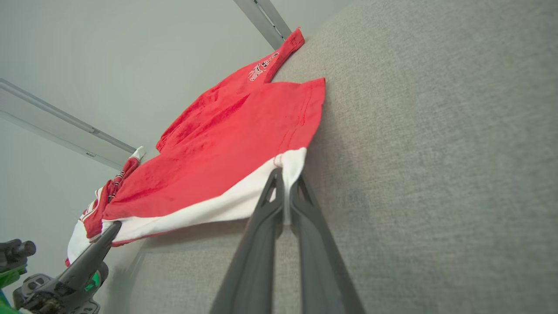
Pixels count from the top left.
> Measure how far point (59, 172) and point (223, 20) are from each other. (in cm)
Roughly 99.5 centimetres in a straight line.
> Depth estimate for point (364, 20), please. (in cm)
The camera is 22.7 centimetres from point (364, 20).
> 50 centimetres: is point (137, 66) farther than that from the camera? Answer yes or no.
Yes.
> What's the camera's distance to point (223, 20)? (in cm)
Depth: 59.8 centimetres.
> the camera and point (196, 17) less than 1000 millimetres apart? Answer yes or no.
Yes.
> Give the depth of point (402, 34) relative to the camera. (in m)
Roughly 0.178 metres.
